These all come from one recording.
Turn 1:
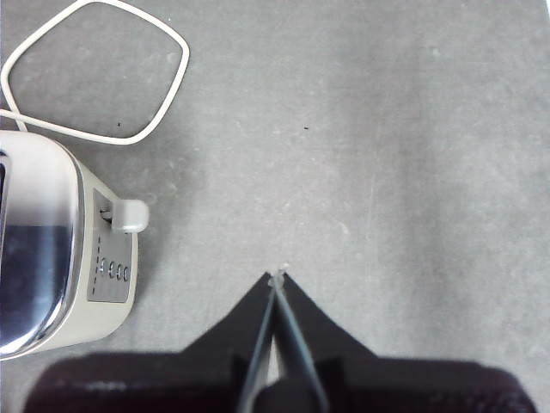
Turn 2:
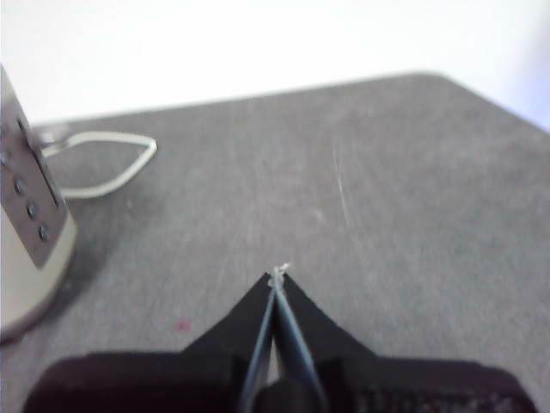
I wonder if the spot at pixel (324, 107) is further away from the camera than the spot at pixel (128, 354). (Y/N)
Y
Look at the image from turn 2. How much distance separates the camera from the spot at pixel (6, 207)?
262 mm
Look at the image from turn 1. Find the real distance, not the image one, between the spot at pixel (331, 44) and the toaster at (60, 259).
426 mm
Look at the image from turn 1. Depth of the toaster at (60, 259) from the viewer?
249 mm
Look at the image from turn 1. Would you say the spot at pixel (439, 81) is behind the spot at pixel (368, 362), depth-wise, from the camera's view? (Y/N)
Y
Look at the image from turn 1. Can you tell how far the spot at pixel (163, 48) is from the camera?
494 mm
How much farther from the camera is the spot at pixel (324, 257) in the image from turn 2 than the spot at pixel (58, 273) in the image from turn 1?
96 mm
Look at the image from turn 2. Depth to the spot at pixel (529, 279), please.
303 mm
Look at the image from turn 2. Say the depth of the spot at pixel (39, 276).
291 mm
